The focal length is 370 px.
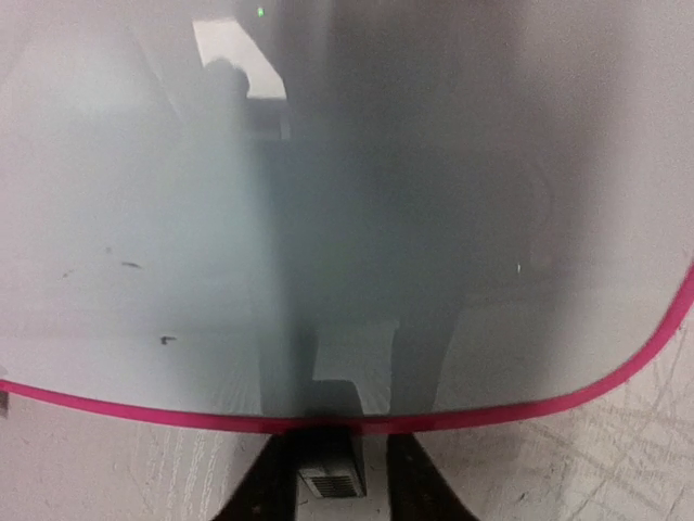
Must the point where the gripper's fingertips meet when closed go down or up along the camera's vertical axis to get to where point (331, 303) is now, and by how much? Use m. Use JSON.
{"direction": "up", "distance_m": 0.041}

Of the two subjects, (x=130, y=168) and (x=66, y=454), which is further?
(x=66, y=454)

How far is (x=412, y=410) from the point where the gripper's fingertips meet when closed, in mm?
21

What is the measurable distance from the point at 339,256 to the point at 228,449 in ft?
0.23

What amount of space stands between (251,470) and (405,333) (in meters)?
0.05

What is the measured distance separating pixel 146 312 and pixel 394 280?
0.211 ft

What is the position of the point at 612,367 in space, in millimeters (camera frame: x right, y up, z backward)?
(86, -33, -92)

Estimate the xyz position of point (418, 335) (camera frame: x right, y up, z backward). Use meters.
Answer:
(0.020, -0.018, -0.090)

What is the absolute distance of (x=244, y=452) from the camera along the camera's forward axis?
0.10m

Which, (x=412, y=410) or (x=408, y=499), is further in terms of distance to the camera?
(x=412, y=410)

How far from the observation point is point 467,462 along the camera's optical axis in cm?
9.2

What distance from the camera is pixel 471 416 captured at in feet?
0.32

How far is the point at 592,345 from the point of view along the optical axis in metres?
0.09

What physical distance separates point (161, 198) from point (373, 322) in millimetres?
59

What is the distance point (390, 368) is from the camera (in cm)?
9.3

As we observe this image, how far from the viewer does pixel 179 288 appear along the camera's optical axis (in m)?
0.09

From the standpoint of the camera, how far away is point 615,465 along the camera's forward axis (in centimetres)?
8.4

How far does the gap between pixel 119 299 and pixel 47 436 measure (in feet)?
0.28

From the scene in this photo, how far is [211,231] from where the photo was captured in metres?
0.08

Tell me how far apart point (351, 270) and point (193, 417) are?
6.8 centimetres

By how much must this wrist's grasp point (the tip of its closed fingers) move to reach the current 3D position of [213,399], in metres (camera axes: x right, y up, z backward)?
(-0.040, 0.010, -0.008)

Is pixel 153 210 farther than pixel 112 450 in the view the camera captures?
No

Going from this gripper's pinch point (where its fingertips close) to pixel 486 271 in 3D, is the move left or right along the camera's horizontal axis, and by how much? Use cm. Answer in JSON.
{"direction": "right", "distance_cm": 3.2}

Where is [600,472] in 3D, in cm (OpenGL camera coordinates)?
(8.2, -6.6, -8.4)

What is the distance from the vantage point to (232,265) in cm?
8.5
